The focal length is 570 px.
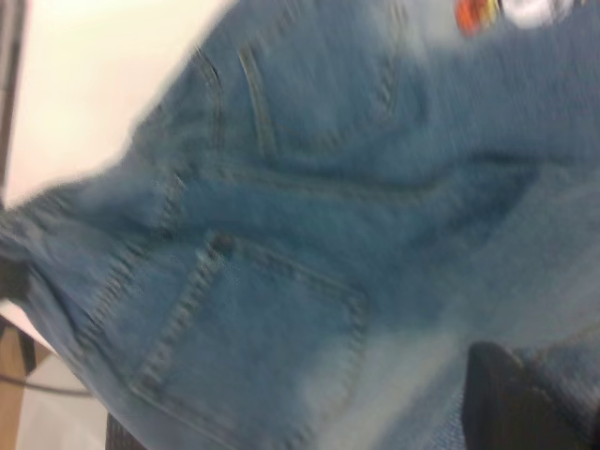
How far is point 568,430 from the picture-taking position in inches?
3.84

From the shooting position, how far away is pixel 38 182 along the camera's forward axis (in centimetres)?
69.8

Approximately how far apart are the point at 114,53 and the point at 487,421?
0.59 metres

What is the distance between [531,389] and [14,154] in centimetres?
76.5

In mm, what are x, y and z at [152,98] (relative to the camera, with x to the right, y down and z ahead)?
(-139, -129, 559)

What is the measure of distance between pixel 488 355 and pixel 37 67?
0.72 metres

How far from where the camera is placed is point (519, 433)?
0.290ft

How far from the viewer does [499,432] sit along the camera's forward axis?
0.301 ft

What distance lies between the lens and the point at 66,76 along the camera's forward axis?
66.2 centimetres

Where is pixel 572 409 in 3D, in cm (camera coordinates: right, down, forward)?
(5.3, 3.4, 11.0)

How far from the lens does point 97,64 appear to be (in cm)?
62.2

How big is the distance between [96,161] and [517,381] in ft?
1.91

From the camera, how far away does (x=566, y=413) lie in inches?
4.35

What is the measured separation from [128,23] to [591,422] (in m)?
0.58

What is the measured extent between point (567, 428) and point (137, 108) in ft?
1.77

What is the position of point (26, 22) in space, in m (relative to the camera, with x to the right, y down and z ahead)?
(-0.338, -0.264, 0.724)

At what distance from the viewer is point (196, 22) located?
1.713ft

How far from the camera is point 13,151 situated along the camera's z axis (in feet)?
2.44
